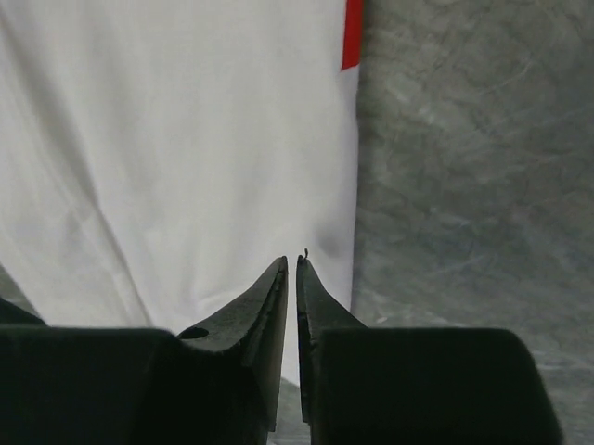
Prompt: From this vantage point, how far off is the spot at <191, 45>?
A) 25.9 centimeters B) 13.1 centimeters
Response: B

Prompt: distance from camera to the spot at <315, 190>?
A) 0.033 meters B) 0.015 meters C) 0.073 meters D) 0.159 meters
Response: D

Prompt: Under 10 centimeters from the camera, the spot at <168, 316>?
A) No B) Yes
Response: A

